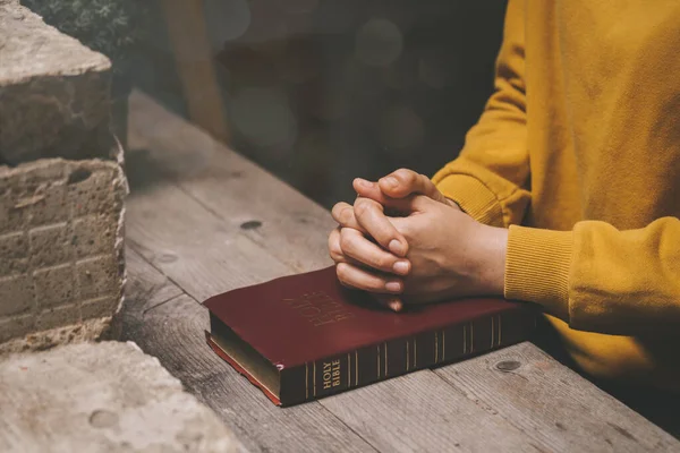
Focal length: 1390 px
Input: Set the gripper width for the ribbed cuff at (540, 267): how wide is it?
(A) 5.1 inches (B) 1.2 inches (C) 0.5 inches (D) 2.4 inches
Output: (D)
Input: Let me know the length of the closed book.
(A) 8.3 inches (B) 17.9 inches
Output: (A)
